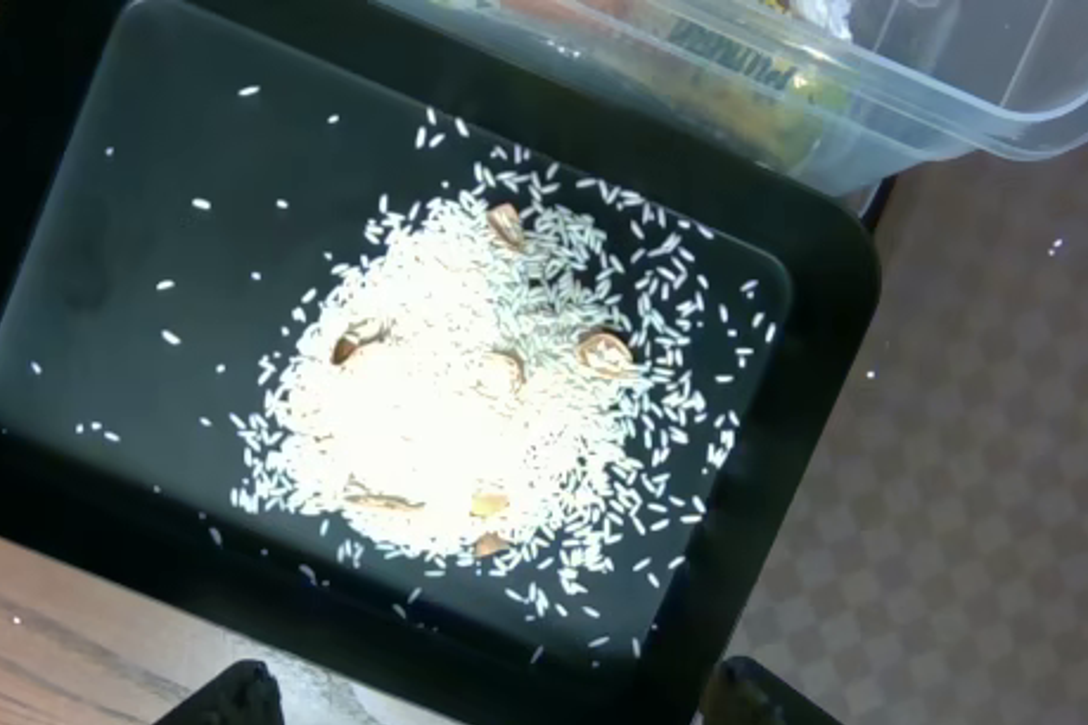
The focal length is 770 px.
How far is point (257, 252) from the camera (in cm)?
25.9
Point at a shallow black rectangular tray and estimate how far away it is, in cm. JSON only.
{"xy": [605, 719], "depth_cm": 26.0}
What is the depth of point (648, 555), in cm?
26.8
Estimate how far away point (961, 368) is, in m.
0.27
